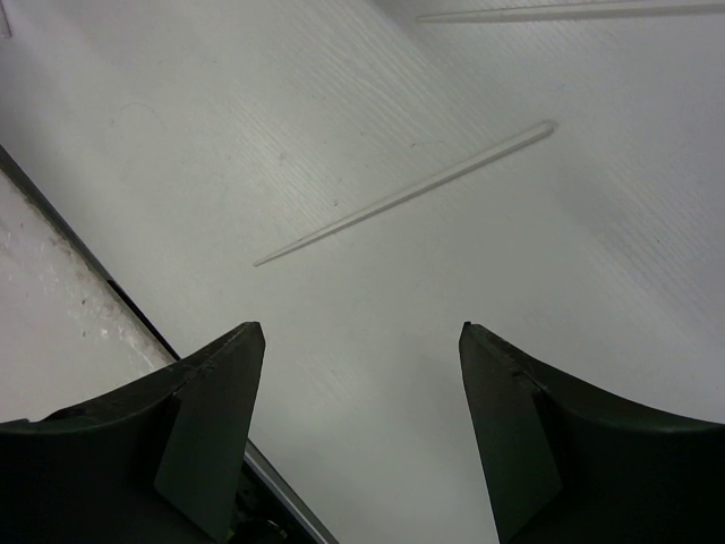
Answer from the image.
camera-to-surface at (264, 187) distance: 13.2 in
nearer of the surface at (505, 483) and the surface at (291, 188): the surface at (505, 483)
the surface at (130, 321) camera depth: 16.9 in
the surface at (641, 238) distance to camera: 9.8 in
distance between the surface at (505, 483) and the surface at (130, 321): 16.3 in
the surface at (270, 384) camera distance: 15.0 in
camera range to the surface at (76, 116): 15.5 in
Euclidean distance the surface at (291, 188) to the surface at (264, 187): 0.9 in
